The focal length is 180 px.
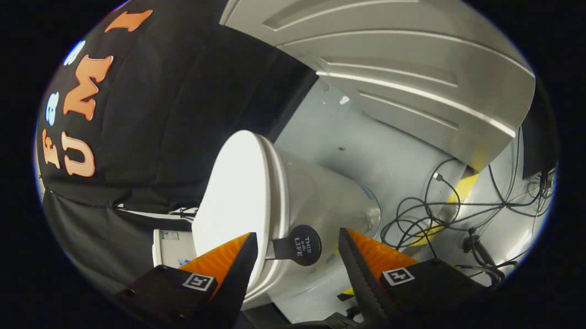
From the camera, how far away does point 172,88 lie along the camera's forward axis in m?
0.78

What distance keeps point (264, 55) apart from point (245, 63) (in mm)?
149

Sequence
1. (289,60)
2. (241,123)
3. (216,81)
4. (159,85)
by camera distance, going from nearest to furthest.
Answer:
(159,85)
(216,81)
(289,60)
(241,123)

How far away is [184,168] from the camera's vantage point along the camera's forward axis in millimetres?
1271

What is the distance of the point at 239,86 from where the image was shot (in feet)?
3.49

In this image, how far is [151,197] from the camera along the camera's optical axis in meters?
1.17

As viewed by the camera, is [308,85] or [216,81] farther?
[308,85]

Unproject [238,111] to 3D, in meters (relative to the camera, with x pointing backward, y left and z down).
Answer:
(-1.212, 0.406, -0.444)

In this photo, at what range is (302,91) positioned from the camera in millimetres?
1303

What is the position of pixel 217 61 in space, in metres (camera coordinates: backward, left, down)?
(-0.832, 0.466, -0.722)

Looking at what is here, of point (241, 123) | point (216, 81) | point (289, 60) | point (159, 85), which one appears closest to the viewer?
point (159, 85)

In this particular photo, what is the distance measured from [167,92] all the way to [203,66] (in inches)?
11.21

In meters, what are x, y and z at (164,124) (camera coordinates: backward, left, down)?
(-0.911, 0.855, -0.292)

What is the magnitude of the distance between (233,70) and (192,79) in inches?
11.13

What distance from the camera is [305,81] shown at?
123.5cm

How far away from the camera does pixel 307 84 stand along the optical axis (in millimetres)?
1252

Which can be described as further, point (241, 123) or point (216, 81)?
point (241, 123)

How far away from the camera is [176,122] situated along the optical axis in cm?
96.5

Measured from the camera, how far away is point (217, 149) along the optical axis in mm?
1352

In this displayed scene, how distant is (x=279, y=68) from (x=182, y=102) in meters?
0.73

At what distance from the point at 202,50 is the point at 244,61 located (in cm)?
30.8

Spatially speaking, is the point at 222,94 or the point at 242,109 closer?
the point at 222,94

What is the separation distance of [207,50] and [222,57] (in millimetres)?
118
